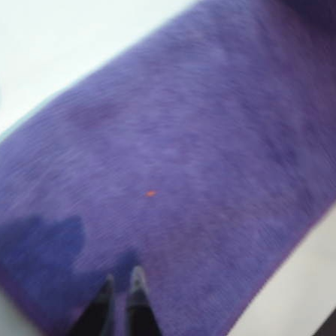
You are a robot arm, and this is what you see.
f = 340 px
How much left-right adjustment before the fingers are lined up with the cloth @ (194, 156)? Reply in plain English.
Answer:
The off-center distance of the cloth @ (194, 156) from the gripper centerline is 0.029 m to the right.
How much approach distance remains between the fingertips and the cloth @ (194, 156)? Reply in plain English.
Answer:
The axial distance from the jaws to the cloth @ (194, 156) is 0.090 m.
